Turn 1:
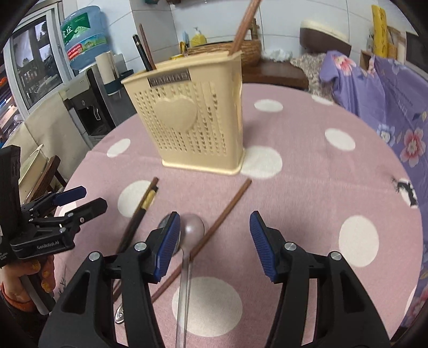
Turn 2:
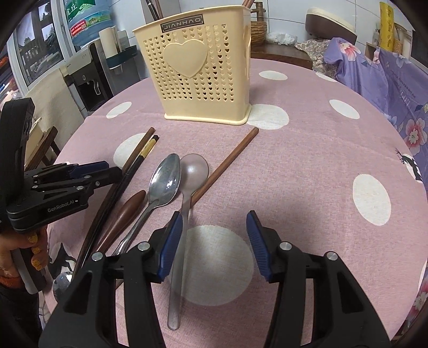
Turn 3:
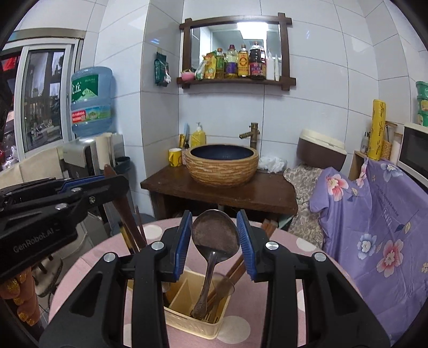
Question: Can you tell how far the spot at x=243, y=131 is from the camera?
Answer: approx. 40.9in

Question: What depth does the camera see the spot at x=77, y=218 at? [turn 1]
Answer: approx. 4.4in

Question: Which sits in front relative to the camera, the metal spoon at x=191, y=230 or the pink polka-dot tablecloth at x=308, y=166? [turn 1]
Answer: the metal spoon

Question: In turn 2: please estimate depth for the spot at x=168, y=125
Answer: approx. 9.3in

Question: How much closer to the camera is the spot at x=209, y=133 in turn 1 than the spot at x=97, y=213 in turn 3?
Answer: 22.5in

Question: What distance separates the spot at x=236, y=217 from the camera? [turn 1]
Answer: approx. 7.3in

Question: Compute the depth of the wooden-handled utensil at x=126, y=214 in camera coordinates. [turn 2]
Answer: approx. 5.5in

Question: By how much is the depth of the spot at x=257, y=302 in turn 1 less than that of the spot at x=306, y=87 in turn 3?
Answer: 27.2in

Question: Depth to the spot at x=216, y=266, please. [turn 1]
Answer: approx. 5.9in

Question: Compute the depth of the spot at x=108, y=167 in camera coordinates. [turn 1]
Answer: approx. 11.8in

